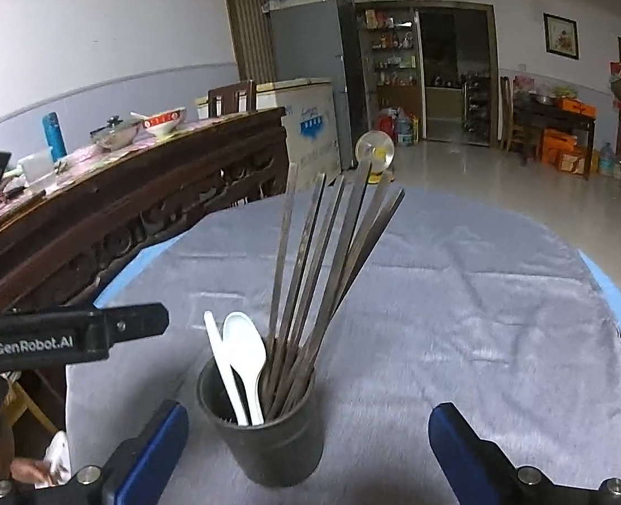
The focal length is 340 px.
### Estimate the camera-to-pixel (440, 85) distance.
4397 mm

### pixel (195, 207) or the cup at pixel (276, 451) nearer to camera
The cup at pixel (276, 451)

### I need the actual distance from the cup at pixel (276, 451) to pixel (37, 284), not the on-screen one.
489 mm

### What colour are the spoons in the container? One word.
White

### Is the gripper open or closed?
It is open

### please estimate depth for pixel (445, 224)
616 mm

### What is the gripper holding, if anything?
The gripper isn't holding anything.

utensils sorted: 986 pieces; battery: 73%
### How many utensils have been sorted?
986 pieces

